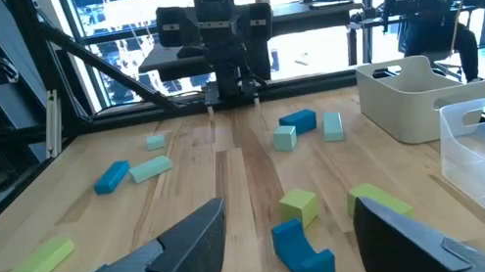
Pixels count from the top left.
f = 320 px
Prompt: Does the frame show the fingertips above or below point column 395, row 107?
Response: below

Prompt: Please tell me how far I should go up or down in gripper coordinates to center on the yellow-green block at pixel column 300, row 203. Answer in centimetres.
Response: 10.7 centimetres down

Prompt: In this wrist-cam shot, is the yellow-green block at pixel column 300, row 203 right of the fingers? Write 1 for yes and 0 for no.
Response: 1

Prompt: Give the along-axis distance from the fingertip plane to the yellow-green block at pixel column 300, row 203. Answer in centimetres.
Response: about 19.9 centimetres

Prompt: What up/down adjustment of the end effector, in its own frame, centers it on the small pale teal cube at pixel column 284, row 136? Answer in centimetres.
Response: 9.2 centimetres down

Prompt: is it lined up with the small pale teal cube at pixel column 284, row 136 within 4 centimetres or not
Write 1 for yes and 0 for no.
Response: 0

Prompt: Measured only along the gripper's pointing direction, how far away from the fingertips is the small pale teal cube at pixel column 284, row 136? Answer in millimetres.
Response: about 387 millimetres

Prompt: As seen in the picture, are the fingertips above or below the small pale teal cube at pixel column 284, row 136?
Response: below

